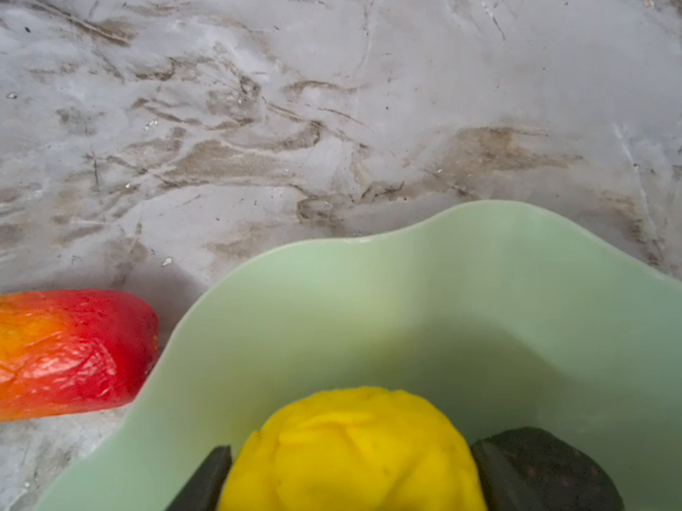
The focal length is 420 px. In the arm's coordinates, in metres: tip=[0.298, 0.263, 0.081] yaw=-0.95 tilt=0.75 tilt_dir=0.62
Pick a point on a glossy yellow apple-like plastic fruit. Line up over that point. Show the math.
Glossy yellow apple-like plastic fruit: at (348, 505)
Spot straight below the gripper: (348, 467)
Offset right in the image: about -0.001 m
Offset up in the image: about -0.001 m
Image right, in the arm's axes = (cos(yaw), sin(yaw)) = (cos(-0.95), sin(-0.95)) = (0.582, -0.813)
Image up, in the arm's axes = (-sin(yaw), cos(yaw)) = (0.813, 0.582)
Move = offset right * image right + offset up * image up = -0.001 * (0.582, -0.813) + (-0.001) * (0.813, 0.582) = (-0.001, 0.000) m
New position = tip + move = (0.298, 0.263) + (-0.001, 0.000) = (0.297, 0.263) m
Length of the move = sqrt((-0.001)^2 + 0.000^2) = 0.001 m
Lined up already (within 0.02 m)? 0.001 < 0.02, so yes
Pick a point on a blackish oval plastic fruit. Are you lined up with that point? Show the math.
Blackish oval plastic fruit: at (565, 480)
Spot straight below the gripper: (348, 467)
Offset right in the image: about 0.059 m
Offset up in the image: about -0.008 m
Image right, in the arm's axes = (cos(yaw), sin(yaw)) = (cos(-0.95), sin(-0.95)) = (0.582, -0.813)
Image up, in the arm's axes = (-sin(yaw), cos(yaw)) = (0.813, 0.582)
Move = offset right * image right + offset up * image up = 0.059 * (0.582, -0.813) + (-0.008) * (0.813, 0.582) = (0.028, -0.053) m
New position = tip + move = (0.298, 0.263) + (0.028, -0.053) = (0.326, 0.210) m
Length of the move = sqrt(0.028^2 + (-0.053)^2) = 0.060 m
Lined up (within 0.02 m)? 0.060 >= 0.02, so no
